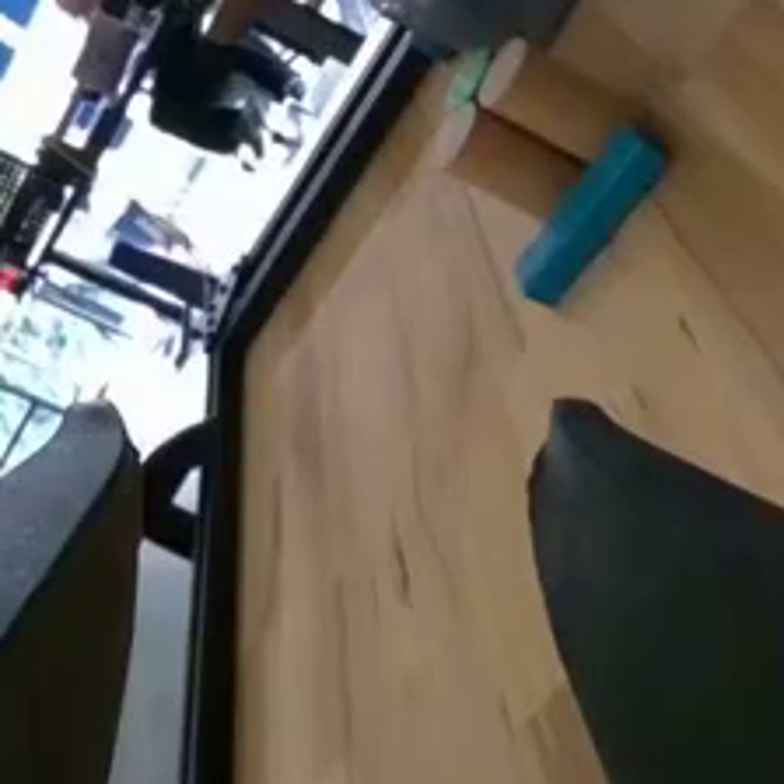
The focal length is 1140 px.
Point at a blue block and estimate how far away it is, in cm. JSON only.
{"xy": [617, 183], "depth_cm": 40.1}
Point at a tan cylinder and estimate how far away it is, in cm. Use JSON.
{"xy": [491, 155], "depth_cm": 46.1}
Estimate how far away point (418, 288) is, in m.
0.533
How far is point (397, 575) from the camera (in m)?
0.433
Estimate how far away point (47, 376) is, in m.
3.964
